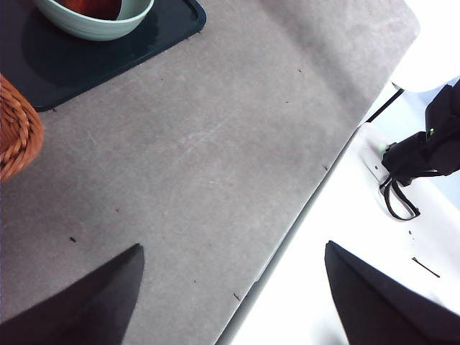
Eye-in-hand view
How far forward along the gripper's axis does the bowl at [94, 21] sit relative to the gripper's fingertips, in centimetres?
22.0 centimetres
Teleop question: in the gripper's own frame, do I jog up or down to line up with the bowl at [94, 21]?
Up
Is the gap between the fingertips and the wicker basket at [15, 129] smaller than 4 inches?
Nope
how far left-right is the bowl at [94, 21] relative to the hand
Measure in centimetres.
Left: 12.8 centimetres
